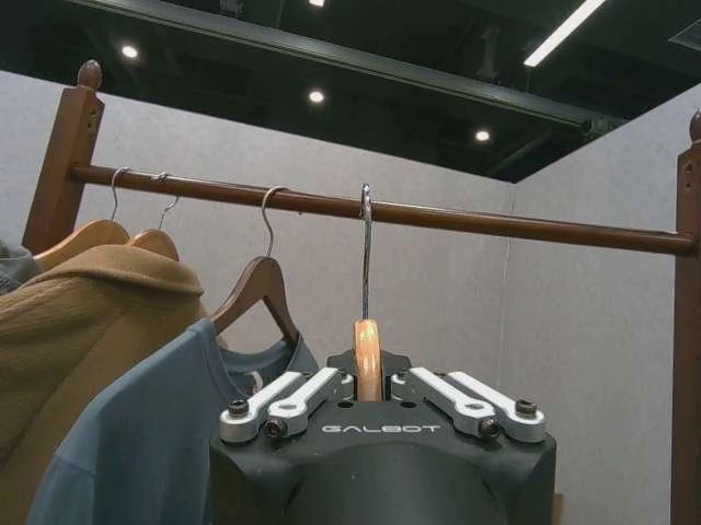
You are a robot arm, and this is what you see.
**how much further back is the spot at (460,317) compared to the spot at (388,174)
Roughly is fine. Use a full sentence.**
How much farther the spot at (460,317) is than the spot at (388,174) from the camera: 22 in.

**For this image, is the spot at (595,492) less than 90 in away from the camera?**
Yes.

**Tell me whether the spot at (566,252) is closer to the camera than the spot at (669,316).**
No.

